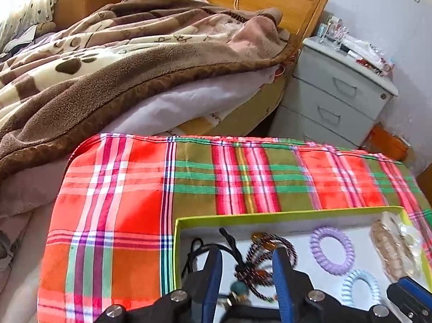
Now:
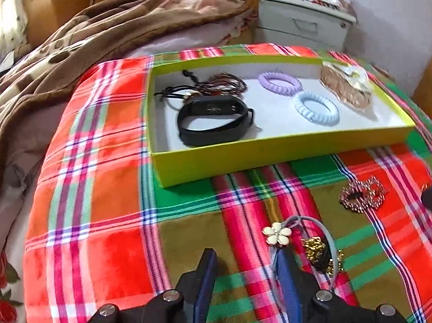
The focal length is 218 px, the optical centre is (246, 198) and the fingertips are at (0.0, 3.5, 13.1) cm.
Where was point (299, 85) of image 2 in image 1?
[351, 252]
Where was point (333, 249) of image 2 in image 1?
out of view
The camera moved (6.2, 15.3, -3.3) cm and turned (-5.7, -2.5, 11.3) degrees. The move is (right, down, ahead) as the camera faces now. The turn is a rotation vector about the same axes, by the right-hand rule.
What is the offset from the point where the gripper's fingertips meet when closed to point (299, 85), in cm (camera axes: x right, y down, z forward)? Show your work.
Match in image 1: (351, 252)
Lens distortion: too large to triangulate
Estimated depth ~ 23.4 cm
Right of the camera ~ 6.4 cm
Down from the camera ~ -13.8 cm
Offset = (right, down, depth) - fingertips = (6.4, -13.8, 23.4) - (0.0, 3.5, 13.1) = (6.4, -17.3, 10.3) cm
If I closed now, would that point be between the fingertips? no
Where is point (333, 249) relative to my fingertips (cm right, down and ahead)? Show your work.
Match in image 1: out of view, so can't triangulate
Estimated depth ~ 11.9 cm
Right of the camera ~ 5.1 cm
Down from the camera ~ 3.0 cm
Offset = (right, down, depth) - fingertips = (5.1, 3.0, 11.9) - (0.0, 3.5, 13.1) = (5.1, -0.5, -1.2) cm
If I closed now, would that point be between the fingertips? no
